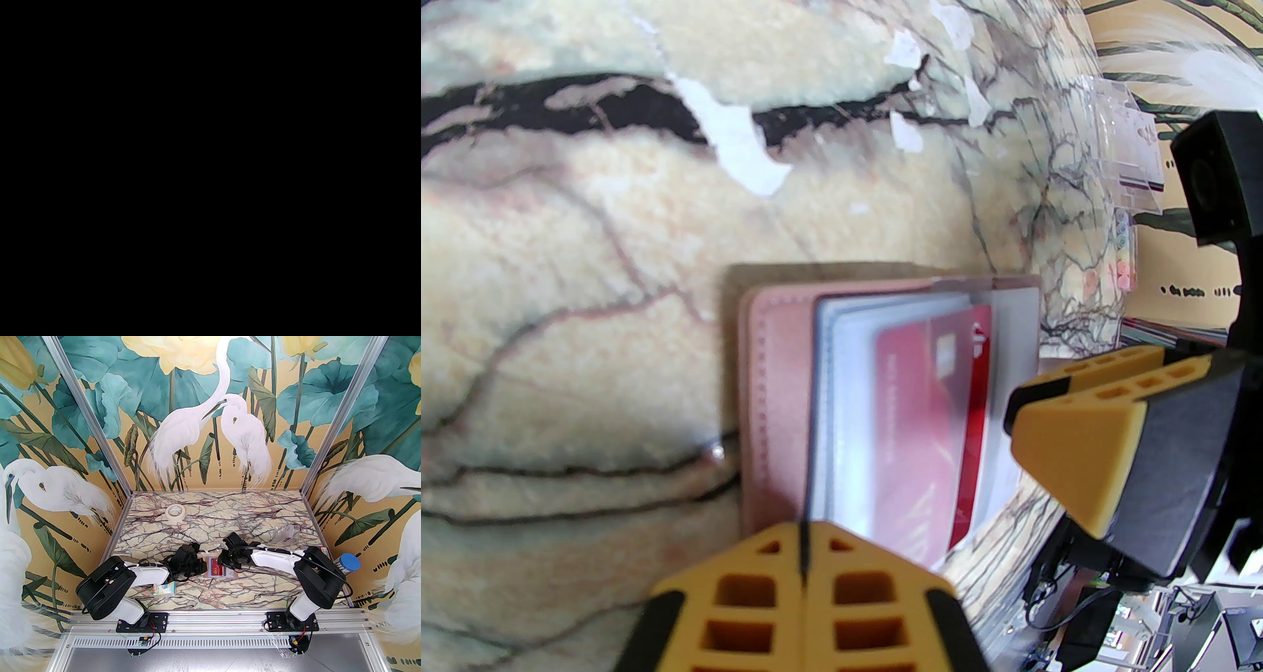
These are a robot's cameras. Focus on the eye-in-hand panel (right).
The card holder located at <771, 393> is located 3.4 centimeters from the end effector's fingertips.
